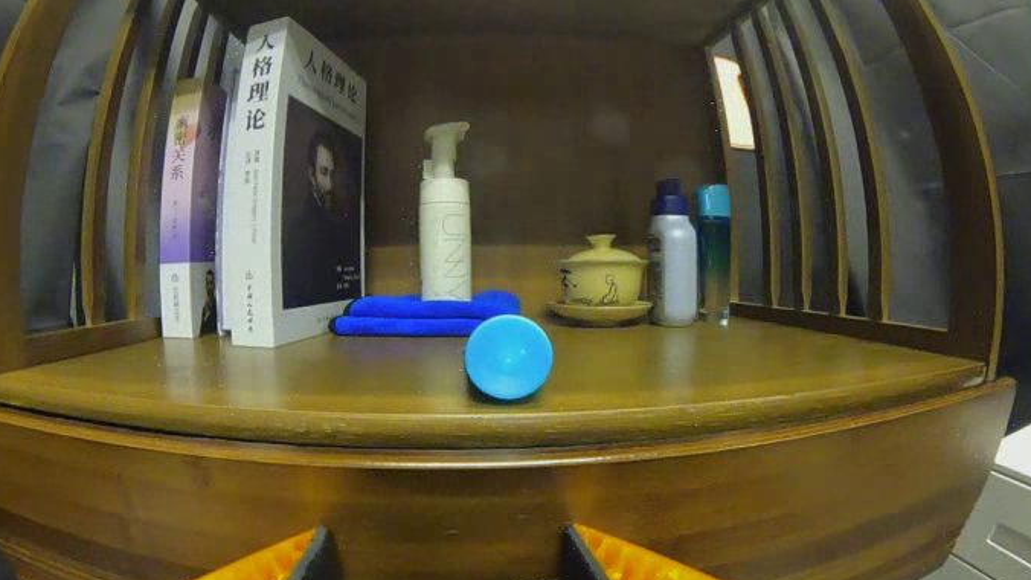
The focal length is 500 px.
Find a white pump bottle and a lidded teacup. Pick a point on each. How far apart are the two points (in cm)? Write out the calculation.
White pump bottle: at (446, 212), depth ≈ 40.8 cm
Lidded teacup: at (604, 273), depth ≈ 39.2 cm
Offset across the image ≈ 14.2 cm
Depth offset = 40.8 - 39.2 = 1.6 cm
Total distance = √(offset across the image² + depth offset²) = √(14.2² + 1.6²) = 14.3 cm
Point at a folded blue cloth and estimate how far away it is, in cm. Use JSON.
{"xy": [420, 309], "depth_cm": 36.7}
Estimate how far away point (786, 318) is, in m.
0.38
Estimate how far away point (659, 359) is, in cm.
25.4
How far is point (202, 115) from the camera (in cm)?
33.7
